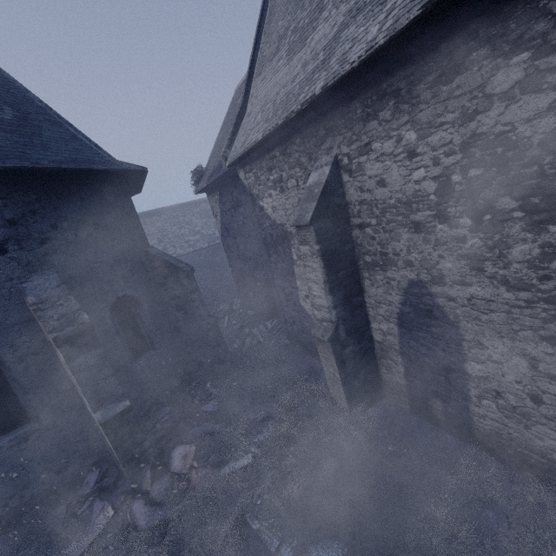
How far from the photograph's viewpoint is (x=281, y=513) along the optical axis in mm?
4844

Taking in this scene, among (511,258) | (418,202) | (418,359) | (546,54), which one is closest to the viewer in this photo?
(546,54)

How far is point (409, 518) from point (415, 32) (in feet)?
22.4

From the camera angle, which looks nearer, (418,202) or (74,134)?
(418,202)

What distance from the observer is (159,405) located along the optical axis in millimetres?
8086

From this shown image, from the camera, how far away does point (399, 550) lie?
3957mm

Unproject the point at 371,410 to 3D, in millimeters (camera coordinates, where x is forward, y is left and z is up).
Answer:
(6395, -2148, -3047)

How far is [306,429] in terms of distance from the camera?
6277 mm

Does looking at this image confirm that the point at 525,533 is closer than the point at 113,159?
Yes

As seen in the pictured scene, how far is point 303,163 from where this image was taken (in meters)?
6.49

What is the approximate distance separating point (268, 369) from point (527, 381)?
701 centimetres

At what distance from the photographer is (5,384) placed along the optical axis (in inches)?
229

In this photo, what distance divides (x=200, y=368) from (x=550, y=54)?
394 inches

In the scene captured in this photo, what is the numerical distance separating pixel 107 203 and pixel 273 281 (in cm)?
562

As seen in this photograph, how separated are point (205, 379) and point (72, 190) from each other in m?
6.70

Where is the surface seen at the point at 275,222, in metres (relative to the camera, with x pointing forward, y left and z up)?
(8.53, 0.07, 1.69)

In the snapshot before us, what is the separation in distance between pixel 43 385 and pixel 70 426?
3.76ft

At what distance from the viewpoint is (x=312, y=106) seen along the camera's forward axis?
5375 millimetres

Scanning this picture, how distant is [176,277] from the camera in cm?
857

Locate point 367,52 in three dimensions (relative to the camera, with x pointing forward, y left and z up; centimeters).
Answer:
(385, -123, 312)

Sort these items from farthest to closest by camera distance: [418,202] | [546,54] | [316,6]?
1. [316,6]
2. [418,202]
3. [546,54]

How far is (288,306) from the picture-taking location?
9805mm

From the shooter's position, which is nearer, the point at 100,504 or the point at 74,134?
the point at 100,504
